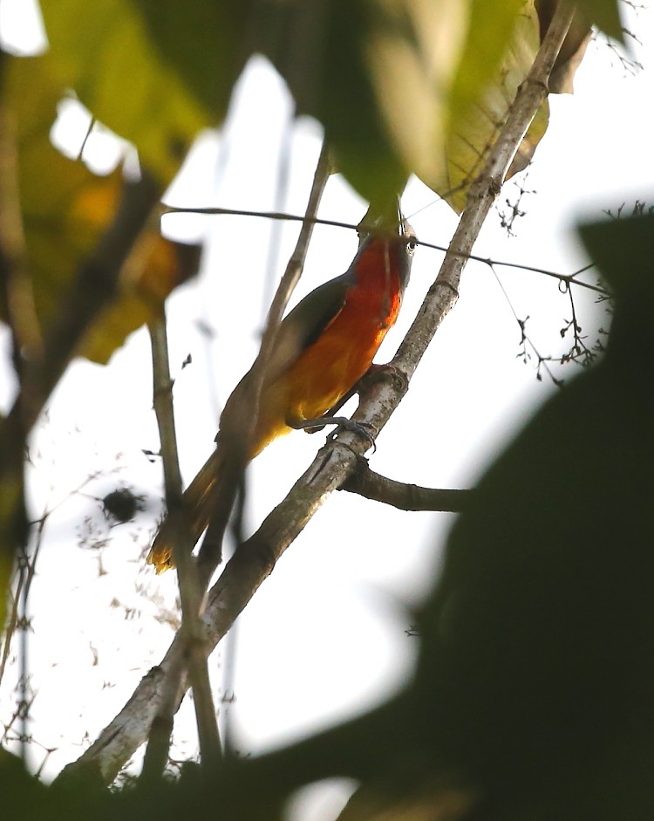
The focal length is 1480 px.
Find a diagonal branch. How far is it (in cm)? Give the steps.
Location: (342, 448)
Edge pixels: (106, 778), (567, 9)
Apparent span = sqrt((567 - 106)**2 + (778 - 9)**2) = 897 px
Physical span ~ 43.0 cm
Depth = focal length * physical span / apparent span = 1480 * 43.0 / 897 = 70.9 cm
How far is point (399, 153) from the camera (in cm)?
34.2
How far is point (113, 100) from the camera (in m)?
0.36
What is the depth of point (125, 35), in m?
0.36
